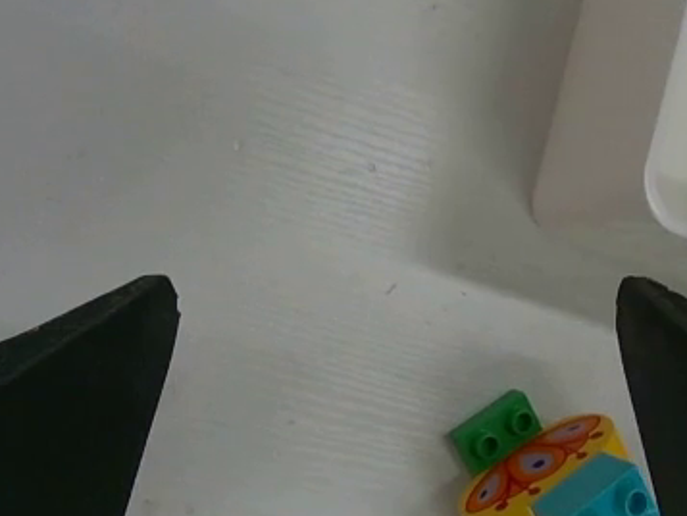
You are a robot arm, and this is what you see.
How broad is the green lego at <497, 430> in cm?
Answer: 1.9 cm
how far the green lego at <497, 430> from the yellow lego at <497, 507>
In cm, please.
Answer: 3.6 cm
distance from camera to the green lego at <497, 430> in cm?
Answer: 27.7 cm
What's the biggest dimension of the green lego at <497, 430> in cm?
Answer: 3.3 cm
